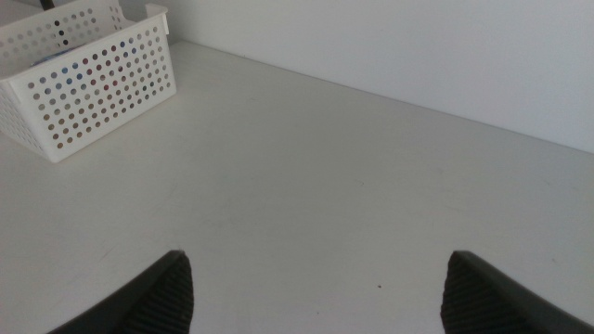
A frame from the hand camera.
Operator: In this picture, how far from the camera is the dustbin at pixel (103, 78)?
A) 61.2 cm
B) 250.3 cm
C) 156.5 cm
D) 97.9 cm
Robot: A
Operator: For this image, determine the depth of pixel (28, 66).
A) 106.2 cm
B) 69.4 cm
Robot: B
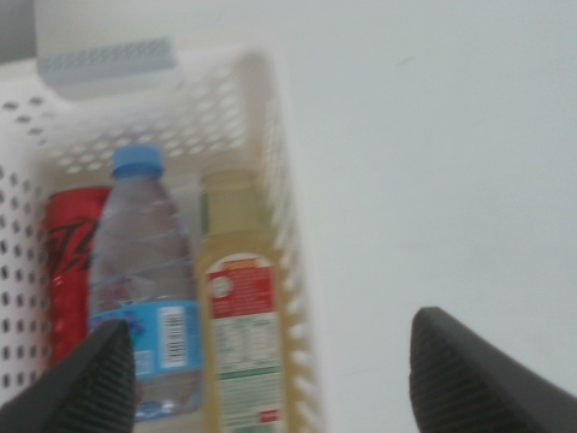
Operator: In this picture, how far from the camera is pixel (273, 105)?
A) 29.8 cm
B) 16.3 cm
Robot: A
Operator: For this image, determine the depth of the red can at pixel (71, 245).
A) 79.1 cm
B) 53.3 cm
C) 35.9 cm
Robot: C
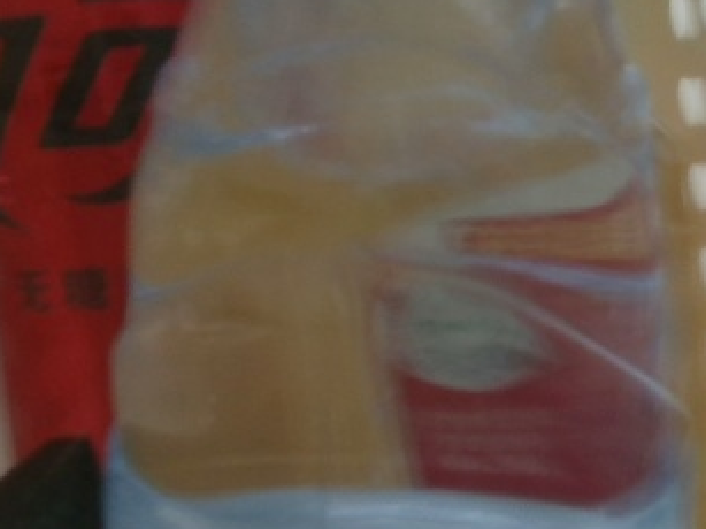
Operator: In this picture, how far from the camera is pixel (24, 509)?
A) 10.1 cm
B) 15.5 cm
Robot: A
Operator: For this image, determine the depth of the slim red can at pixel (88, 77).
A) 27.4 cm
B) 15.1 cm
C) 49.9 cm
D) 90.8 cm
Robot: B
